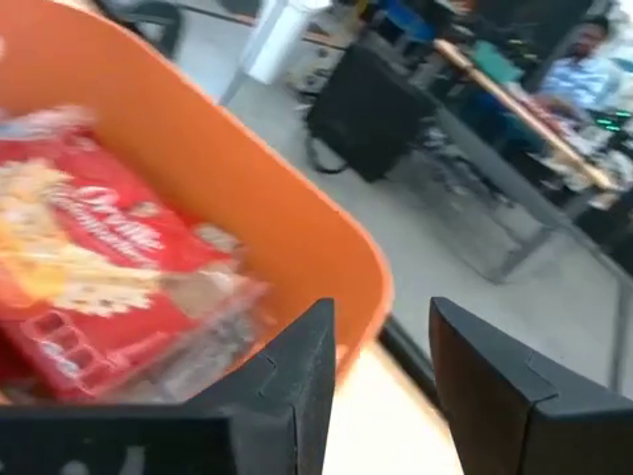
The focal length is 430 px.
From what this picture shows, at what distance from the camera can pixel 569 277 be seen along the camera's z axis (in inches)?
117.46

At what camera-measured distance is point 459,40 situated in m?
2.538

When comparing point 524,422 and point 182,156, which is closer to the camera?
point 524,422

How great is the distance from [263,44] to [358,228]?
241.7 centimetres

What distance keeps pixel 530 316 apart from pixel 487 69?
1.403 meters

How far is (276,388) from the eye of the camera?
6.2cm

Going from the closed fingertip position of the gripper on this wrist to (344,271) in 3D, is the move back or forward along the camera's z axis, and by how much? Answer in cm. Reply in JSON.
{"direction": "forward", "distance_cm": 16.3}

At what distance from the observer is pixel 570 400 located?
5.5 cm

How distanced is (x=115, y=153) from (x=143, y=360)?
178mm

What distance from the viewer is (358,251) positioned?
268mm

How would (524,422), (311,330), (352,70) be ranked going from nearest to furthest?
1. (524,422)
2. (311,330)
3. (352,70)

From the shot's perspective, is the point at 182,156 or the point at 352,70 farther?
the point at 352,70

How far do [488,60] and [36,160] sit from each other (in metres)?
2.461

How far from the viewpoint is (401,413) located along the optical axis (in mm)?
342

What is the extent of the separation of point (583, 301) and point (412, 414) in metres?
3.084

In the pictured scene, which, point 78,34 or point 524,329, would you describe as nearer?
point 78,34

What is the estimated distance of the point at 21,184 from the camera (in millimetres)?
247

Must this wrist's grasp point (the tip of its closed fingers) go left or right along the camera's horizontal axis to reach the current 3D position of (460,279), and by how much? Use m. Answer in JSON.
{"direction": "right", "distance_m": 0.745}

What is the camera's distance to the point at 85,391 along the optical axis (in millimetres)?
177

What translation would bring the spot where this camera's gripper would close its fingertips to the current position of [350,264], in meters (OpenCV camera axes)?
(0.003, -0.002, 0.161)

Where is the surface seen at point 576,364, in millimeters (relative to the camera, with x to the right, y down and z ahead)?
(1439, 704, 2236)

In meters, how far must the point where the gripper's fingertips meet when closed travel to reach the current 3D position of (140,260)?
0.170

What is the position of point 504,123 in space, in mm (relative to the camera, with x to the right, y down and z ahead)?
(1095, -664, 2400)

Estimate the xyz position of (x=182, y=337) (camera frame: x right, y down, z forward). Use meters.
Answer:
(-0.066, 0.050, 0.217)

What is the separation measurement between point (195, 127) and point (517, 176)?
2285 millimetres

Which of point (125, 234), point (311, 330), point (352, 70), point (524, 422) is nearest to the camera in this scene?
point (524, 422)

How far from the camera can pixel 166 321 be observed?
216 mm
